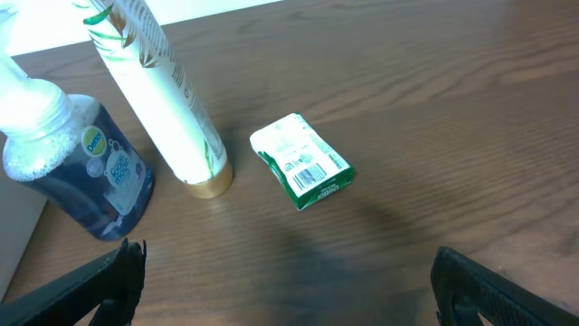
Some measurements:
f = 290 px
Question: whats the distance gripper tips -> the gold cap
(Unit: centimeters) Answer in JSON.
Answer: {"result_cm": 17.8}

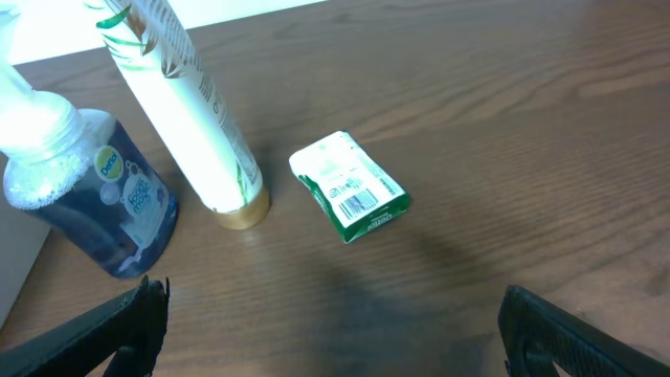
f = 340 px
Question: whats the distance gripper tips -> the bottle at (82, 182)
(Unit: centimeters) Answer in JSON.
Answer: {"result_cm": 18.3}

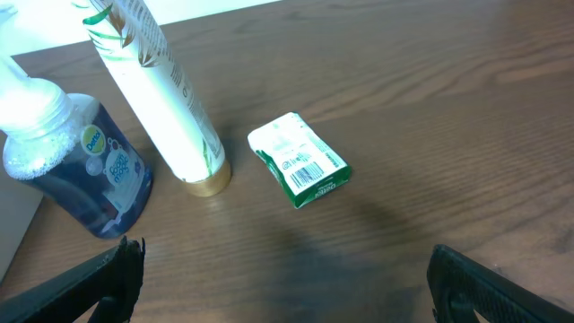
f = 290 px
Question: whats the distance gripper tips -> the gold cap
(Unit: centimeters) Answer in JSON.
Answer: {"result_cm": 17.8}

